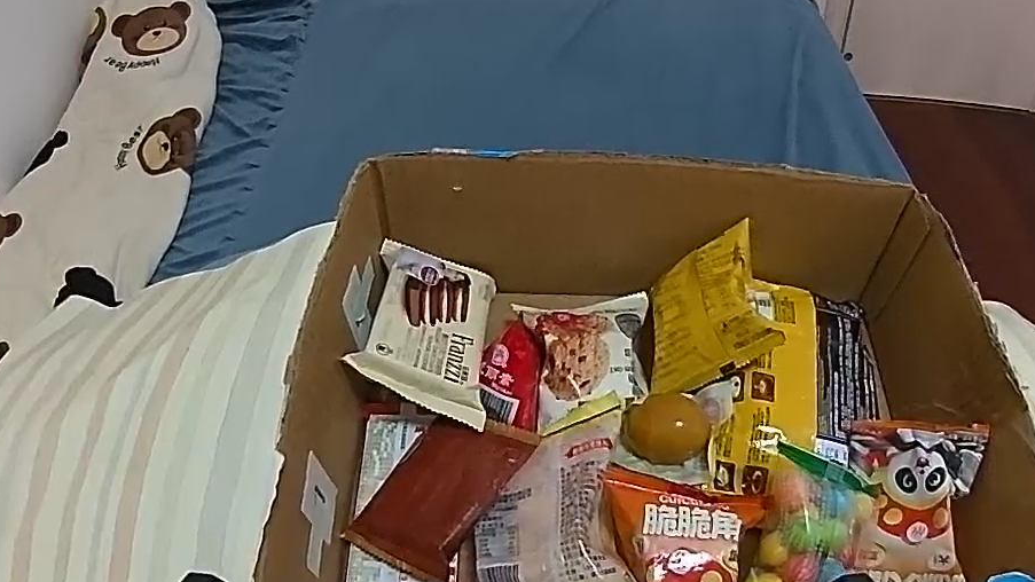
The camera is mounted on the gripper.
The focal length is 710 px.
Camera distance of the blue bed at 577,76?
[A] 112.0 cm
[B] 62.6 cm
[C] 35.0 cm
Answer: A
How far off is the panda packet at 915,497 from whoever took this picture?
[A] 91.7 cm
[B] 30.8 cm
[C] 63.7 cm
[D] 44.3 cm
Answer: B
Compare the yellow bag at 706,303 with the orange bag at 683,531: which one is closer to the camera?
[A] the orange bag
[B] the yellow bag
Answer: A
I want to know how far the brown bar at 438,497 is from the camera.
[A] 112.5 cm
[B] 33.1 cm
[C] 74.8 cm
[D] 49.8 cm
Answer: B
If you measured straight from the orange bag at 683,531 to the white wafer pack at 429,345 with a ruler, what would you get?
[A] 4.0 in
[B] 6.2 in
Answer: B
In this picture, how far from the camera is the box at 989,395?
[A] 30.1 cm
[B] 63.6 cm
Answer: A
